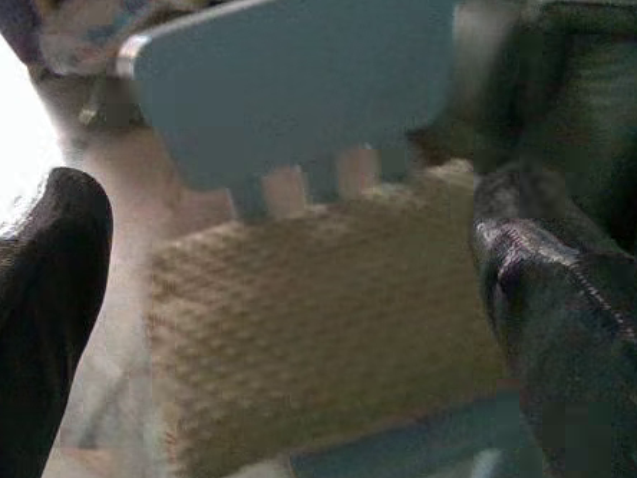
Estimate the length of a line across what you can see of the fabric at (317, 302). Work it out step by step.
Actual span ≈ 22.9 cm
Endpoints: (295, 219), (354, 437)
Span in the image = √((354 − 295)² + (437 − 219)²) = 226 px
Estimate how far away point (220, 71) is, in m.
0.581
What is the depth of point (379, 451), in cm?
55.6
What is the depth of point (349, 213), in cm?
64.0
